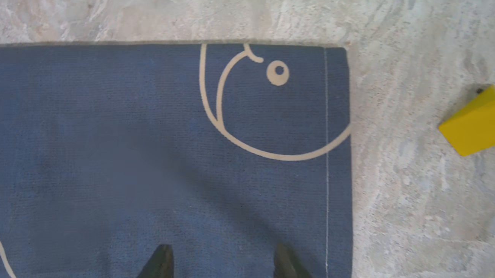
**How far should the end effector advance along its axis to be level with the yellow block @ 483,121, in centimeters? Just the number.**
10.9

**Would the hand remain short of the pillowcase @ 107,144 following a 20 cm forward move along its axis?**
no

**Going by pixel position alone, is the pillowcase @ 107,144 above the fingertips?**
yes

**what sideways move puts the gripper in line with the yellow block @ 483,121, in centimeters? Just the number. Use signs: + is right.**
+19.7

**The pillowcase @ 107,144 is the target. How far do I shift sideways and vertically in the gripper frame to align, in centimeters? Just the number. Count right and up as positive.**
[-11.0, -4.7]

